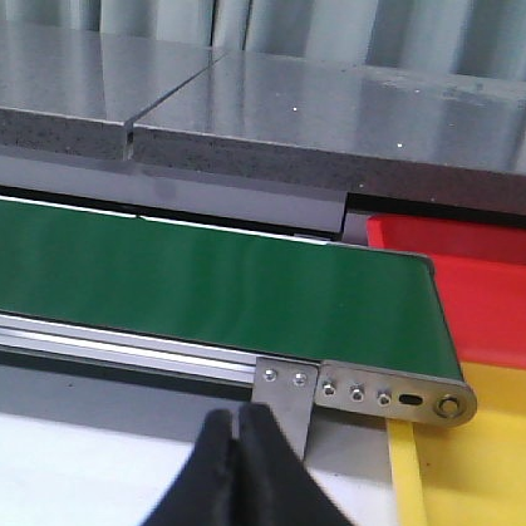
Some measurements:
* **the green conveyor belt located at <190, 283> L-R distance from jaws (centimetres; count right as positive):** -3.1
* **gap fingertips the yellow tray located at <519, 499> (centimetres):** 28.3
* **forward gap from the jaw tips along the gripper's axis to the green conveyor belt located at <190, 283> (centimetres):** 26.5
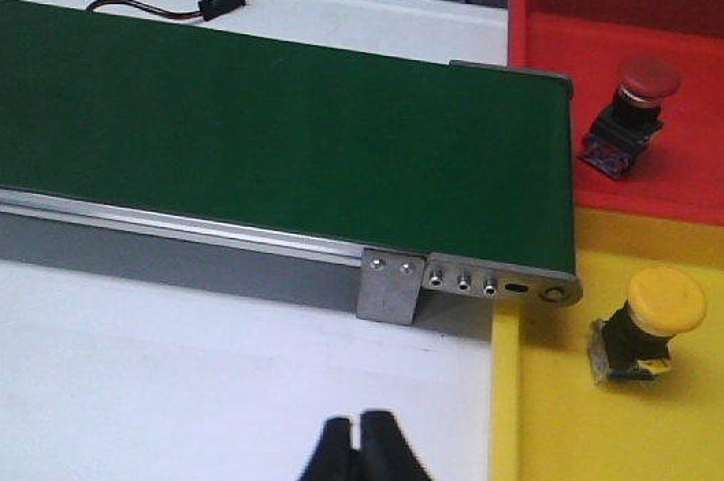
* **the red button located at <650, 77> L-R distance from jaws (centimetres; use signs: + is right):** 17.7
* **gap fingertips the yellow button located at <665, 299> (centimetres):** 26.2
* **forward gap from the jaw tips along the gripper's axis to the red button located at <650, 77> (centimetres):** 33.9
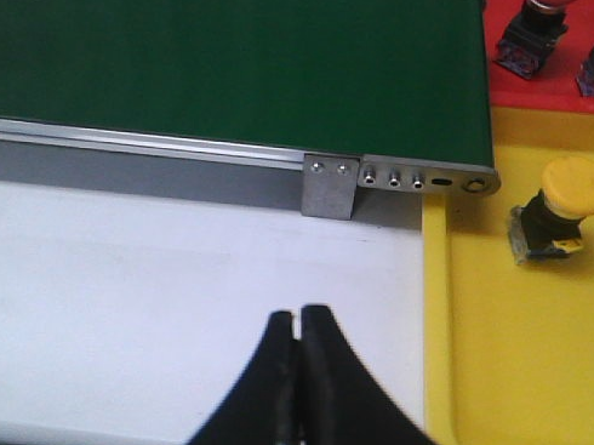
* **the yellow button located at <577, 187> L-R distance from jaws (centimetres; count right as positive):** 14.8
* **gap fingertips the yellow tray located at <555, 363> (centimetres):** 28.5
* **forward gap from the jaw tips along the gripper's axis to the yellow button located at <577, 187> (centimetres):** 20.8
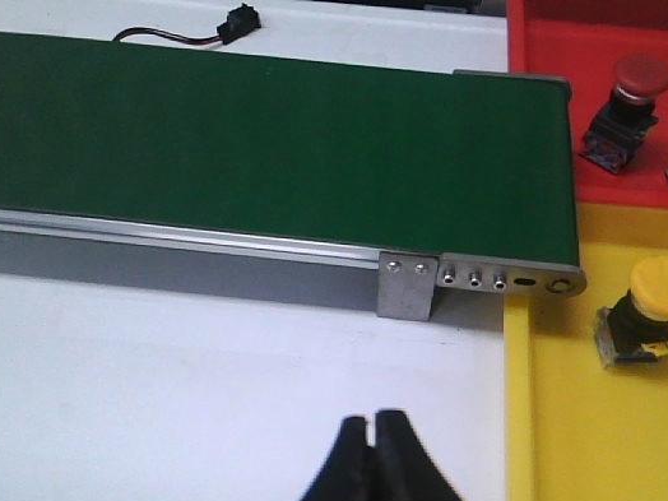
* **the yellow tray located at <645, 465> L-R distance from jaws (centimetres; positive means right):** 15.0
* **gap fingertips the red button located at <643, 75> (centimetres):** 38.4
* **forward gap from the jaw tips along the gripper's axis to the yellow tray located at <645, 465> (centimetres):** 19.9
